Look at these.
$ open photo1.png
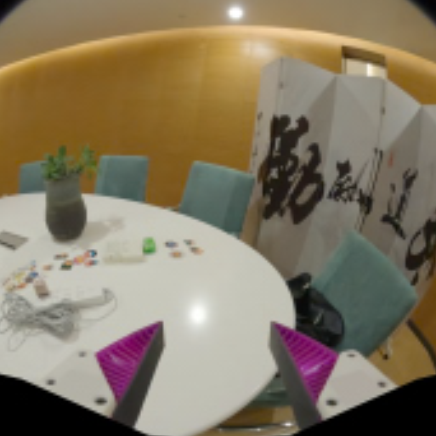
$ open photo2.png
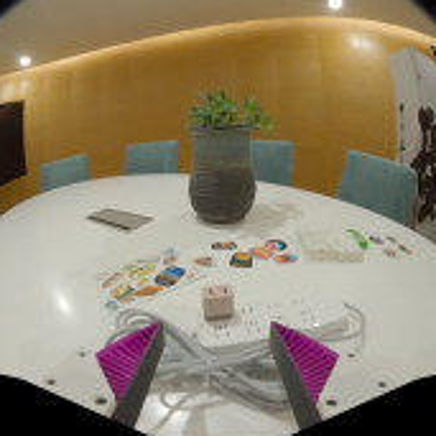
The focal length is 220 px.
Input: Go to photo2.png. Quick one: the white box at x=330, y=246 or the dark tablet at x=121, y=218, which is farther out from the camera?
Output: the dark tablet
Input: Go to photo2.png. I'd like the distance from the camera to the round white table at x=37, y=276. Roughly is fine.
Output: roughly 0.4 m
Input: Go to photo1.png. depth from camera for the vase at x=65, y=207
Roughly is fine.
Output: roughly 0.7 m
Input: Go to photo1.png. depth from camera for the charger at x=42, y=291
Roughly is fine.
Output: roughly 0.4 m
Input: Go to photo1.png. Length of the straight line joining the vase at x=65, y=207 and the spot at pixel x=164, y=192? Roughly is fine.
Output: roughly 2.2 m
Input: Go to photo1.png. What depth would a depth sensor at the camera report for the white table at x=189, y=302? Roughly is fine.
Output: roughly 0.6 m
